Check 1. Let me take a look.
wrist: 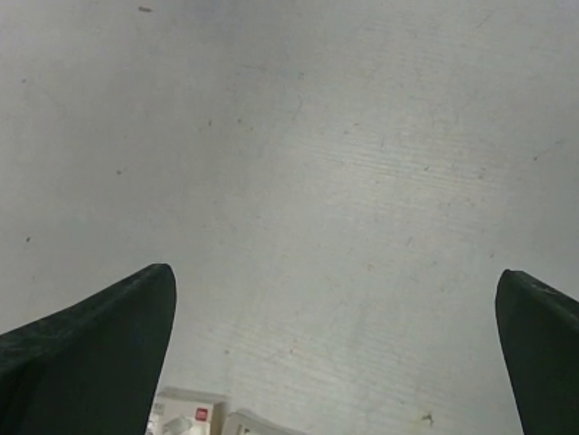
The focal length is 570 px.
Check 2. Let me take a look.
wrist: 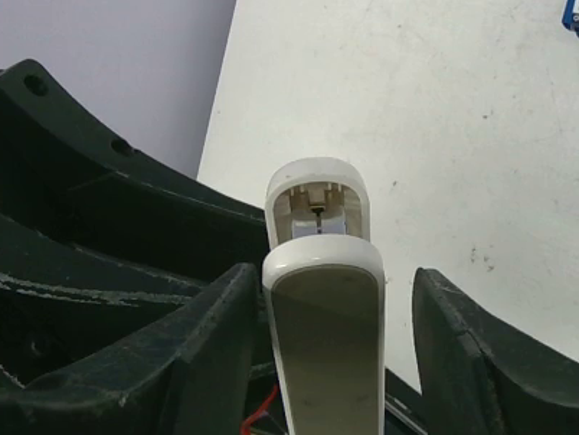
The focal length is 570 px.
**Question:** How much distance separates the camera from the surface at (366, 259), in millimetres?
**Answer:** 127

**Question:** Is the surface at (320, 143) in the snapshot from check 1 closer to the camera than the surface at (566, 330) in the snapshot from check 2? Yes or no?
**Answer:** no

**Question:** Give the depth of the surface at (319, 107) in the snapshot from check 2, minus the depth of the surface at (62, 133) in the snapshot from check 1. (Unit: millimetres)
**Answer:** 74

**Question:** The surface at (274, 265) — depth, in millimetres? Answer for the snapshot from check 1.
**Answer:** 410

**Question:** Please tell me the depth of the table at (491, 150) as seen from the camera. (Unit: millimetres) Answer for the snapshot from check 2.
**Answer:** 388

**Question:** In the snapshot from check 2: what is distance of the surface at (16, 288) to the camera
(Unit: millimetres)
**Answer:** 147

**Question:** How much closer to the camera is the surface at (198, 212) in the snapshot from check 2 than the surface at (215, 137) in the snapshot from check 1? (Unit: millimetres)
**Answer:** 255

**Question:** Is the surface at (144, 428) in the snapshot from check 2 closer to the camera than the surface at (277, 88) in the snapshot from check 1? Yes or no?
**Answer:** yes

